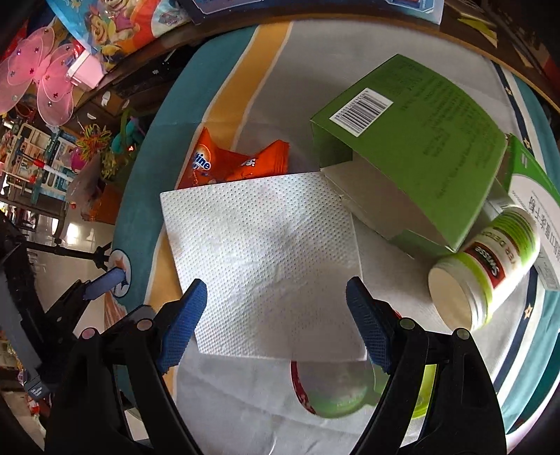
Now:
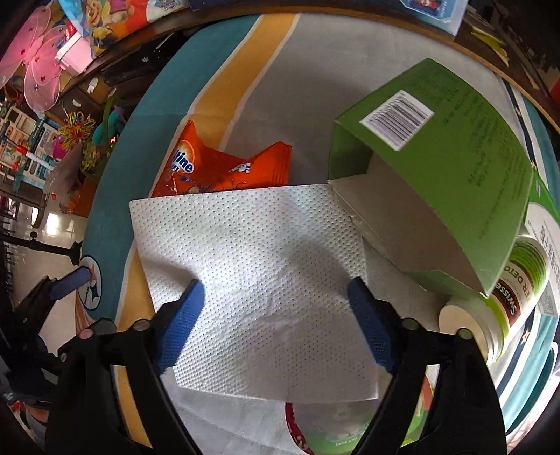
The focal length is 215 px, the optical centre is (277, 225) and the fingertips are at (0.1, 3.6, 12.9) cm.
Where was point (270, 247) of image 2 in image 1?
[275, 225]
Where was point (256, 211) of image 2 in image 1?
[261, 196]
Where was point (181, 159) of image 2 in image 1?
[200, 159]
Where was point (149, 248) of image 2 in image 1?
[176, 230]
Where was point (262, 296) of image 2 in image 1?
[270, 267]
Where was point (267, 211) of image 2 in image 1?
[271, 196]
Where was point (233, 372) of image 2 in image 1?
[247, 335]
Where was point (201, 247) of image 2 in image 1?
[219, 227]
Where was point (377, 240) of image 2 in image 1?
[363, 214]
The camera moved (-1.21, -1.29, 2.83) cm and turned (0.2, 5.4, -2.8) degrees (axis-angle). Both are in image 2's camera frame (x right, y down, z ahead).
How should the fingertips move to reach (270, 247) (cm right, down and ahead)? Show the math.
Match in image 1: (275, 225)
Lens distortion: small
With the camera's turn undone = (275, 225) rotated by (-0.2, -5.4, 2.8) degrees = (255, 225)
Parallax in y = 225 - 247 = -22 px
Pixels from centre = 225 - 225 = 0 px
Depth = (focal length × move down - pixels from centre × move ahead) / parallax = (215 × (-1.29) - 0 × 2.83) / (-22) = (-277.35 - 0) / (-22) = -277.35 / (-22) = 12.6 cm
Right of the camera = (x - centre x) × depth / focal length = (270 - 277) × 12.6 / 215 = -0.4 cm
Down from the camera = (y - centre y) × depth / focal length = (247 - 225) × 12.6 / 215 = 1.3 cm
Offset = (right, down, depth) - fingertips = (-0.4, 1.3, 12.6) - (0.1, 3.6, 12.9) = (-0.5, -2.3, -0.3) cm
Between the fingers? no
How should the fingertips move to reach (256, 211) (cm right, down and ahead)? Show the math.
Match in image 1: (261, 196)
Lens distortion: small
With the camera's turn undone = (261, 196) rotated by (-0.2, -5.4, 2.8) degrees = (242, 195)
Parallax in y = 195 - 211 = -16 px
Pixels from centre = 195 - 225 = -30 px
Depth = (focal length × move down - pixels from centre × move ahead) / parallax = (215 × (-1.29) - (-30) × 2.83) / (-16) = (-277.35 - (-84.9)) / (-16) = -192.45 / (-16) = 12.0 cm
Right of the camera = (x - centre x) × depth / focal length = (256 - 277) × 12.0 / 215 = -1.2 cm
Down from the camera = (y - centre y) × depth / focal length = (211 - 225) × 12.0 / 215 = -0.8 cm
Offset = (right, down, depth) - fingertips = (-1.2, -0.8, 12.0) - (0.1, 3.6, 12.9) = (-1.3, -4.4, -0.9) cm
Between the fingers? no
